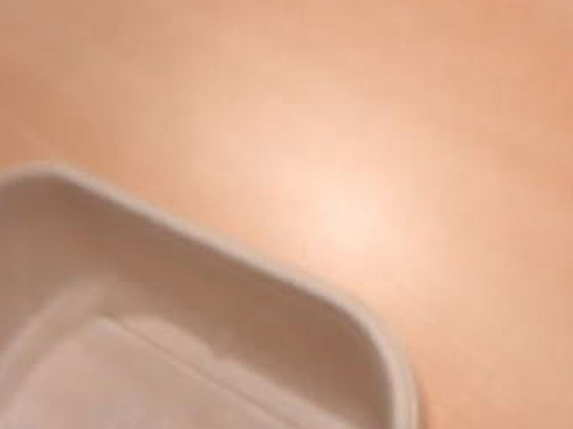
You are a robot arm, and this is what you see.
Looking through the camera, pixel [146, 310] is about 29 cm away.
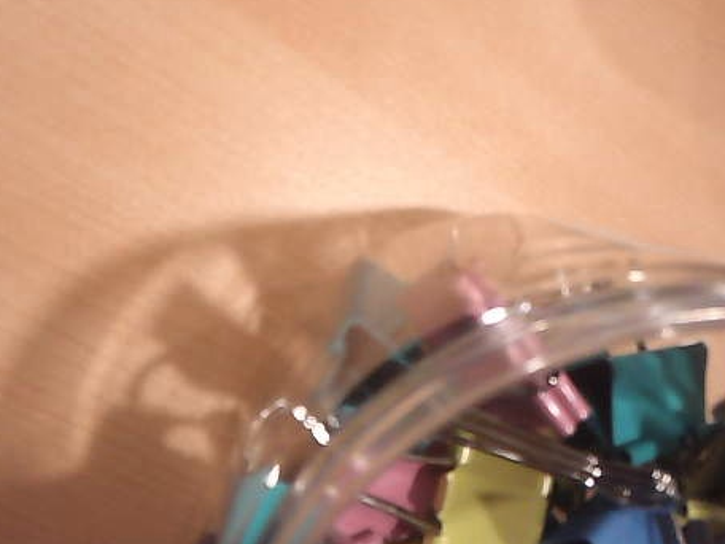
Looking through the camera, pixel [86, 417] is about 12 cm away.
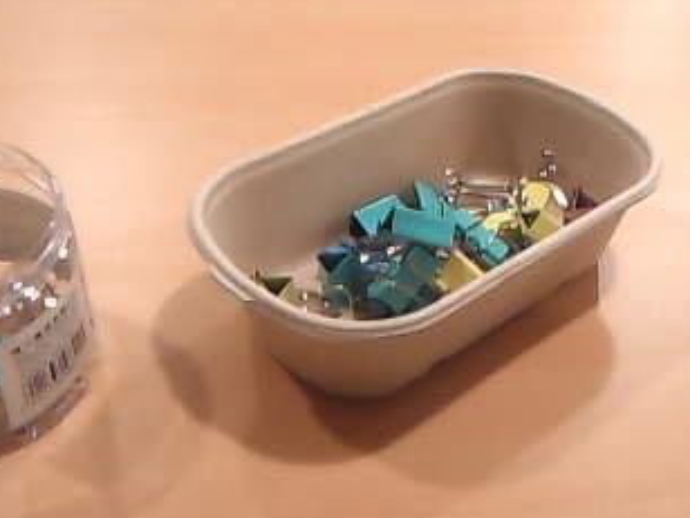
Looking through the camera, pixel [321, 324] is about 33 cm away.
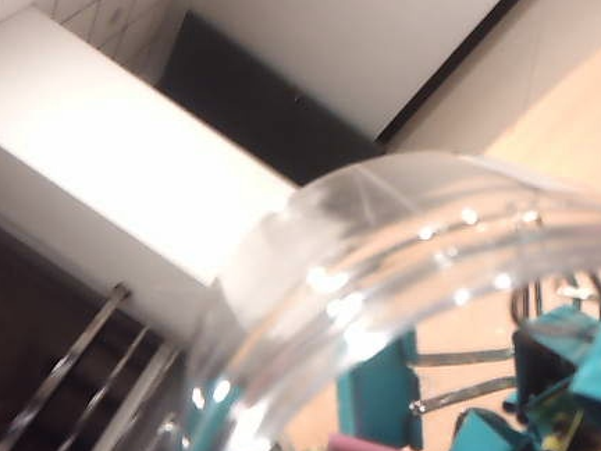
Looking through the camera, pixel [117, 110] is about 291 cm away.
